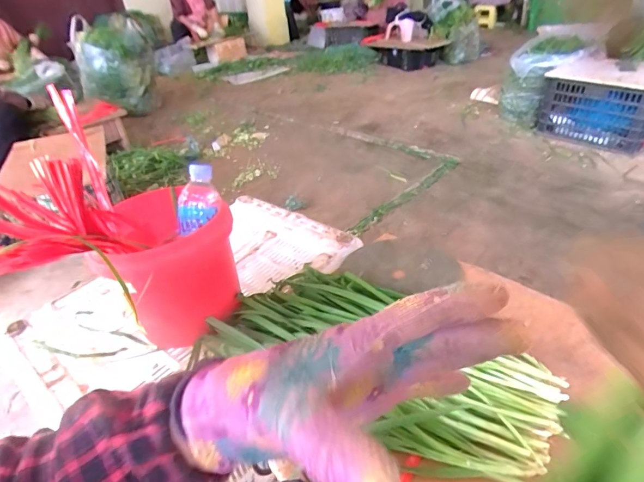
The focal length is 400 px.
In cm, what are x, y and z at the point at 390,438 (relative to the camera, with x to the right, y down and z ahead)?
(7.2, 20.7, 42.0)

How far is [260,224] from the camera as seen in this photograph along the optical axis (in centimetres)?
91.1

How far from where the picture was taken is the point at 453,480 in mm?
413

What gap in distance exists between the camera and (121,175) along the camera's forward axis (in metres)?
2.09

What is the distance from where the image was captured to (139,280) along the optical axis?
540 mm

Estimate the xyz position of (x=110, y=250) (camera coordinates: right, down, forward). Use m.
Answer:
(-0.274, 0.012, 0.518)

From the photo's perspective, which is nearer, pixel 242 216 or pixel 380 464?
pixel 380 464

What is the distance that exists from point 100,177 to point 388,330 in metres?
0.55

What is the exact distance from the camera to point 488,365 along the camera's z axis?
45.3 cm

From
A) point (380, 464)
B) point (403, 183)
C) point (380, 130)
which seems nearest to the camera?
point (380, 464)

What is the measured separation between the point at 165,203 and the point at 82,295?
0.841 feet

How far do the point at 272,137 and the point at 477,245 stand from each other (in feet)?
5.20

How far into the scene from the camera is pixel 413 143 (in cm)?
227.3

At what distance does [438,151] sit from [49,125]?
2138 mm

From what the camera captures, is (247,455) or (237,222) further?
(237,222)

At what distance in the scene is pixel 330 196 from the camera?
1.76 metres

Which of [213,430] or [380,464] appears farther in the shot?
[213,430]

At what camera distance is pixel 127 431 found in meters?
0.21

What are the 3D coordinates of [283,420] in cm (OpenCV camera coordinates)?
(-1.5, 7.3, 16.1)

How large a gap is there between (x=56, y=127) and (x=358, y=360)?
8.118 ft

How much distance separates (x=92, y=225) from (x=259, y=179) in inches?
60.18

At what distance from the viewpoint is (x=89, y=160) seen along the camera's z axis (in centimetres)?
56.8

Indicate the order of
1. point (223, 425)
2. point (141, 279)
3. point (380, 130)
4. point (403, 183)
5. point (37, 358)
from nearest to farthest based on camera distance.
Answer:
1. point (223, 425)
2. point (141, 279)
3. point (37, 358)
4. point (403, 183)
5. point (380, 130)
